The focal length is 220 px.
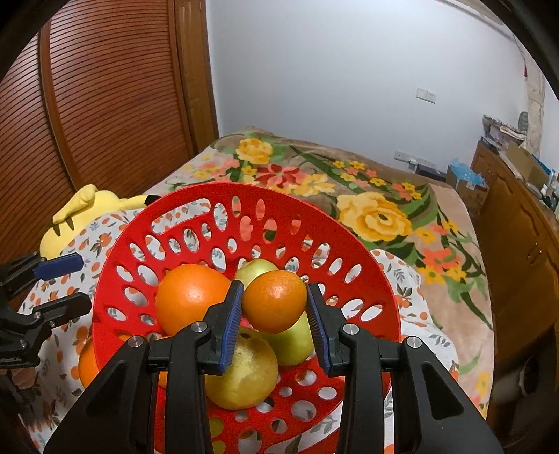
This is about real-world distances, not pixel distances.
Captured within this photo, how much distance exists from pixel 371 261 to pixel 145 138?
1.095m

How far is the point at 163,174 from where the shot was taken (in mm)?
1032

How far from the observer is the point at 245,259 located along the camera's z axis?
0.805 feet

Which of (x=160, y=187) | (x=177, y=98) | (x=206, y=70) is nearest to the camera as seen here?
(x=160, y=187)

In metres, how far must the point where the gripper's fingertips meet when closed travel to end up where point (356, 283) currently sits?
0.076

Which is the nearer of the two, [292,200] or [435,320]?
[292,200]

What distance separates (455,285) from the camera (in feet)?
1.582

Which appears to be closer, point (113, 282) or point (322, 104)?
point (113, 282)

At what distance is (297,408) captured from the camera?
145mm

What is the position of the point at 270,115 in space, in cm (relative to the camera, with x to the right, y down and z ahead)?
(-3.4, -112.5, 186.5)

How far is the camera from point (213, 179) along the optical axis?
90.1 cm

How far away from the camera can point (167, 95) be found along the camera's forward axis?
852 millimetres

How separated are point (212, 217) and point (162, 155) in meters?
0.999

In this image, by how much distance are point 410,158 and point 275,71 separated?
4.727 ft

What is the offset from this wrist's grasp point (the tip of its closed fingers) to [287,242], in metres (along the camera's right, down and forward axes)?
(0.013, -0.025, 0.098)

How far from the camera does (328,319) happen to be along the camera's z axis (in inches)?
3.41

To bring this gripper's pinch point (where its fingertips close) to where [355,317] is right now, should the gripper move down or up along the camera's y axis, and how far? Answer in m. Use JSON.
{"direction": "down", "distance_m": 0.031}

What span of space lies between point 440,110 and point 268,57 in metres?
1.537

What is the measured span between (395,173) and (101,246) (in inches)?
48.32

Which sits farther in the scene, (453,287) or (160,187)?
(160,187)

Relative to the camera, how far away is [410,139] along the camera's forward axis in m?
1.461

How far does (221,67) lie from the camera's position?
1.632 meters

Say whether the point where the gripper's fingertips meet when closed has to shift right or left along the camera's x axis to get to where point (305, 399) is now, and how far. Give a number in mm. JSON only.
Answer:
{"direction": "right", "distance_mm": 21}

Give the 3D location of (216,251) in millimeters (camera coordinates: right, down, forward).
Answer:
(-67, 24, 245)

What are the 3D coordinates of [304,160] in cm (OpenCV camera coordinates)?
(15.6, -36.7, 105.7)

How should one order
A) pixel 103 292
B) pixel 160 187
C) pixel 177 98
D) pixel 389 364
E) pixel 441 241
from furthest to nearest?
1. pixel 177 98
2. pixel 160 187
3. pixel 441 241
4. pixel 103 292
5. pixel 389 364

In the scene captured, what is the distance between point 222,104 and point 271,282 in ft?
7.737
